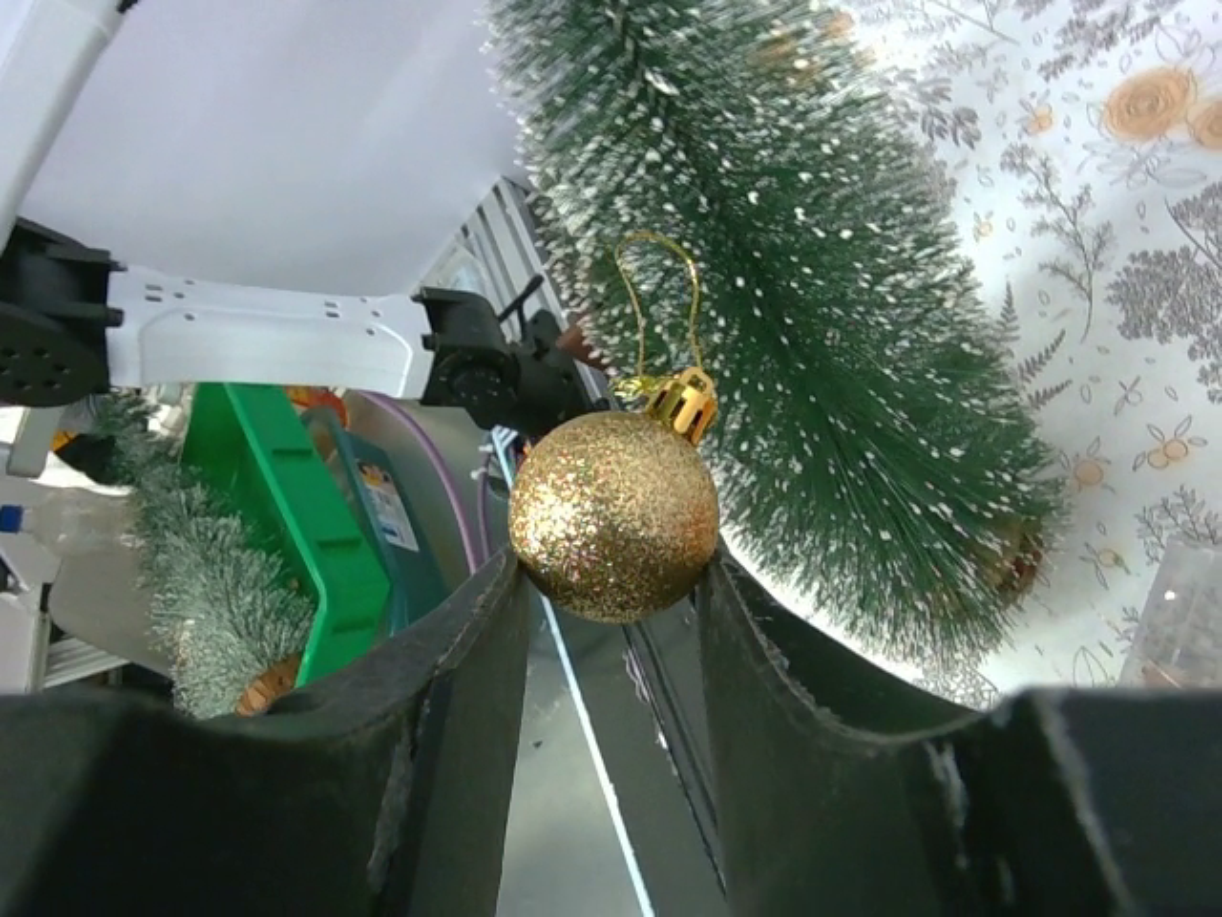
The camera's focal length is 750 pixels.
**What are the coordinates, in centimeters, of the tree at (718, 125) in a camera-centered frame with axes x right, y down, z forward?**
(2.1, -7.2, 15.7)

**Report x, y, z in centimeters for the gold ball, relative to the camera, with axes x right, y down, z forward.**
(-0.1, 0.6, 12.0)

